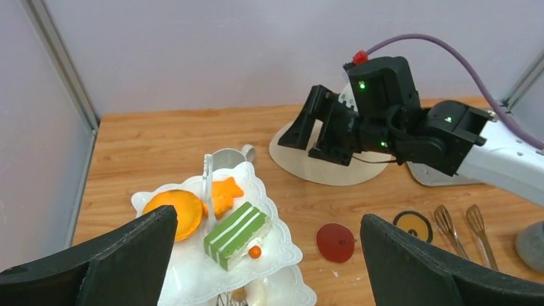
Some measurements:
[request] If this photo were rotated 180 degrees, would the round orange pastry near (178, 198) end up right of centre?
A: no
B: yes
[reply] B
[request] With columns numbered from the left edge, is the column shift that would bring the round orange pastry to the centre positive or negative?
A: positive
B: negative
[reply] A
